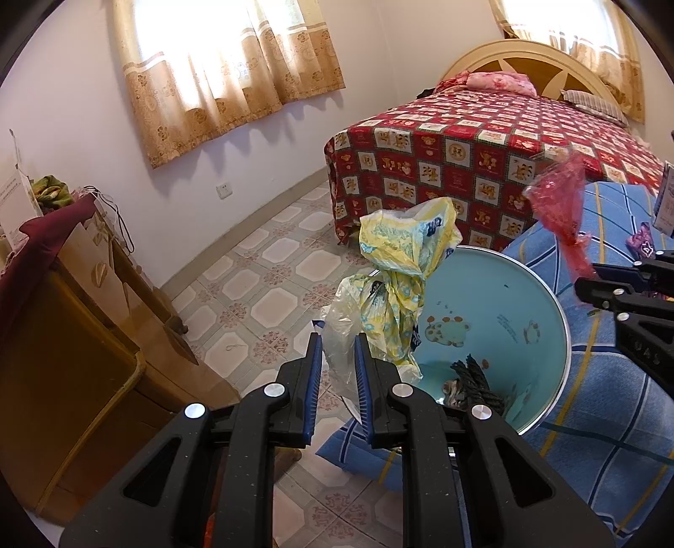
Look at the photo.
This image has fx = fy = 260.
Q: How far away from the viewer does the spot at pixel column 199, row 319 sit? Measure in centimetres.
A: 117.4
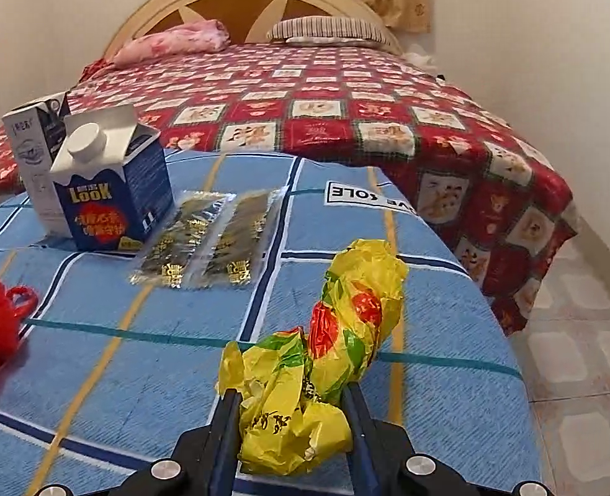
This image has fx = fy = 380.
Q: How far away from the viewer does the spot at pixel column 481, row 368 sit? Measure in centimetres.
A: 17.2
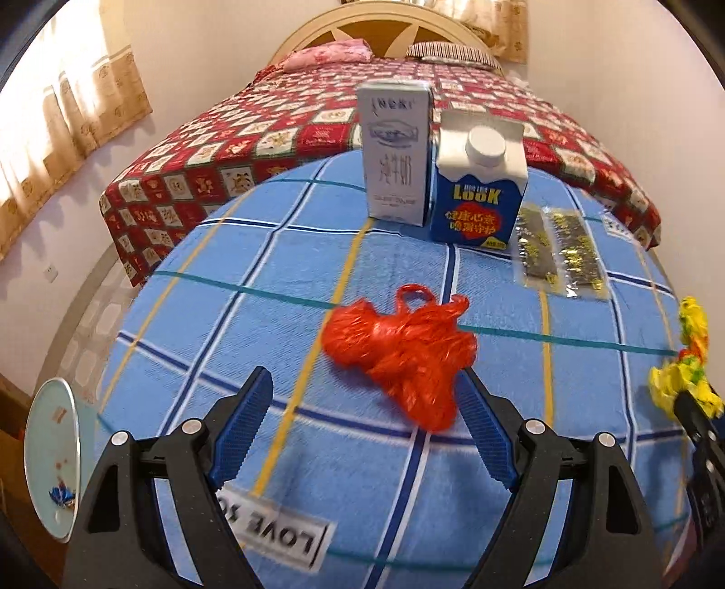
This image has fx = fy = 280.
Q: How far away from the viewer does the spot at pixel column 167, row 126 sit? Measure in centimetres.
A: 145.5
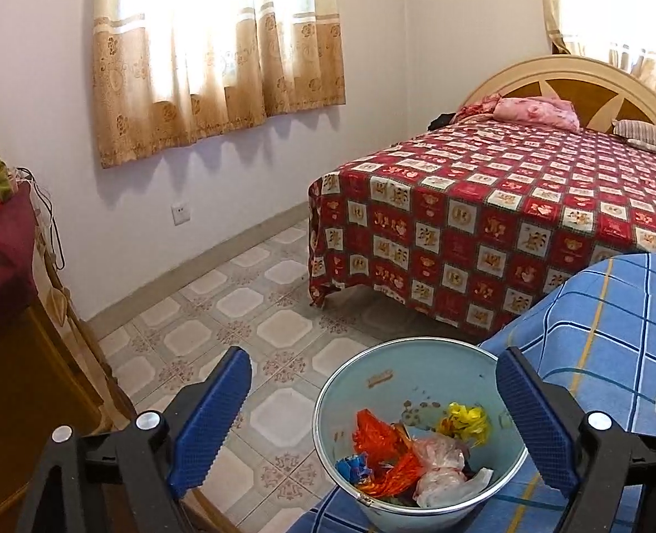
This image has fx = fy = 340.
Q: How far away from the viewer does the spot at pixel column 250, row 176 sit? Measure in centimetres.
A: 182.8
